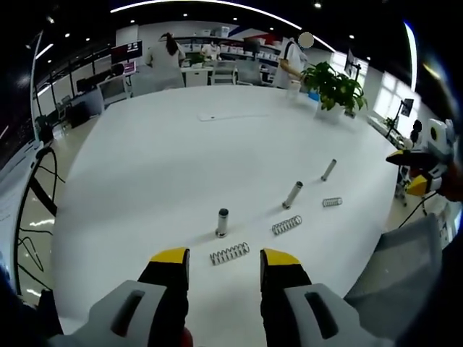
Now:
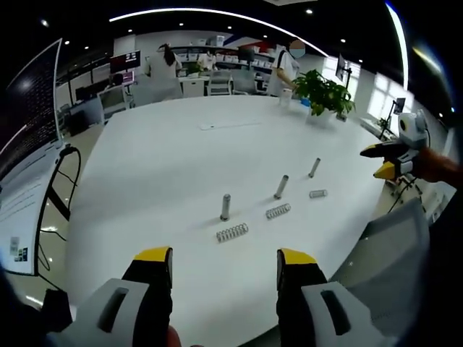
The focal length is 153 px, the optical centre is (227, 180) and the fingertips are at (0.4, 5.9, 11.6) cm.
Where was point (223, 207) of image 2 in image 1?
[220, 222]
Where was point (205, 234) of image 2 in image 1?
[198, 252]
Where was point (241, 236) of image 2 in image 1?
[240, 257]
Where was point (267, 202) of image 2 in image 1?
[274, 213]
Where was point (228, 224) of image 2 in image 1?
[226, 242]
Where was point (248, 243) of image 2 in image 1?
[248, 267]
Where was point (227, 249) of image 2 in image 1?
[223, 272]
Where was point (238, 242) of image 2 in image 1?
[236, 264]
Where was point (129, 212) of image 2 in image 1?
[114, 219]
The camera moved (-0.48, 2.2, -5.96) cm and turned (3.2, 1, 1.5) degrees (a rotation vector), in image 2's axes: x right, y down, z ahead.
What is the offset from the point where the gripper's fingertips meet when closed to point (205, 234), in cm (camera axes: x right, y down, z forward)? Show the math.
Same point in image 1: (198, 252)
Lens distortion: too large to triangulate
Estimated depth ~ 24.4 cm
Right of the camera ~ -3.8 cm
Down from the camera ~ 9.1 cm
Offset = (right, down, depth) - fingertips = (-3.8, 9.1, 24.4) - (0.4, 5.9, 11.6) = (-4.2, 3.2, 12.8) cm
If I closed now, would that point be between the fingertips? no
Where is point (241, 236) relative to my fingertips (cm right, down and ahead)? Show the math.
Same point in image 1: (240, 257)
Lens distortion: too large to triangulate
Estimated depth ~ 24.7 cm
Right of the camera ~ 2.3 cm
Down from the camera ~ 9.4 cm
Offset = (right, down, depth) - fingertips = (2.3, 9.4, 24.7) - (0.4, 5.9, 11.6) = (1.9, 3.5, 13.1) cm
If I closed now, would that point be between the fingertips? no
